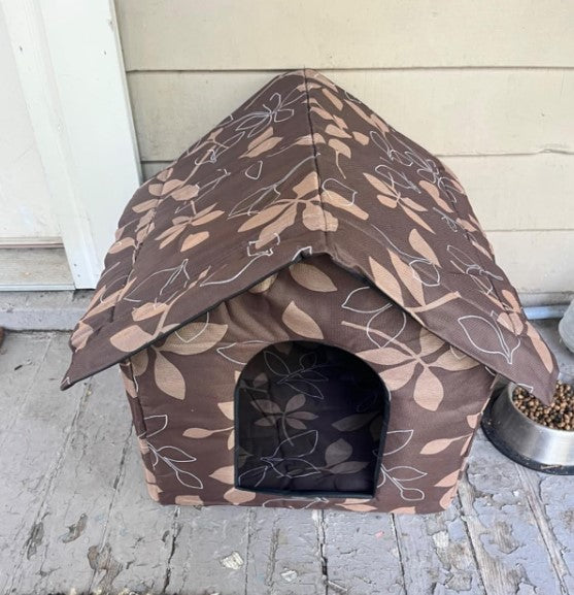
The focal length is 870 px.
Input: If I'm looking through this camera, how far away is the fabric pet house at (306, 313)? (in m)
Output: Approximately 0.884 m
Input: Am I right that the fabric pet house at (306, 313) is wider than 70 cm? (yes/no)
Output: No
